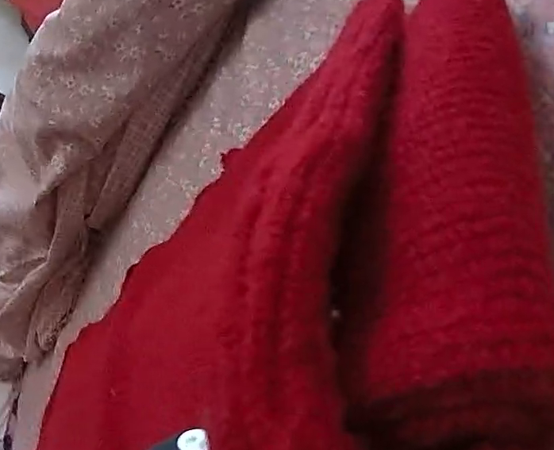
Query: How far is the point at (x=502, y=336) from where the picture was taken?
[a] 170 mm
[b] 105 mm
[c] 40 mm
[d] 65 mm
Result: [d] 65 mm
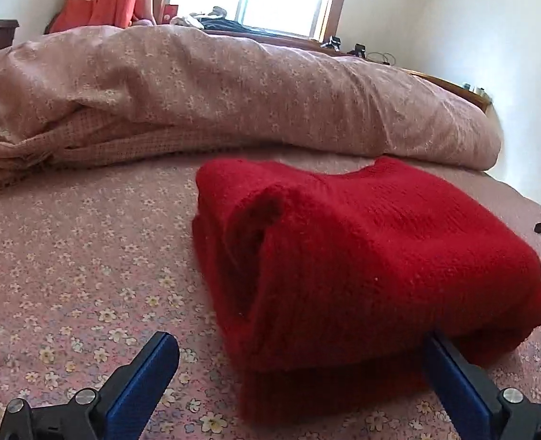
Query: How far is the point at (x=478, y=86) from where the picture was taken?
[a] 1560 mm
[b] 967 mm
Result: [a] 1560 mm
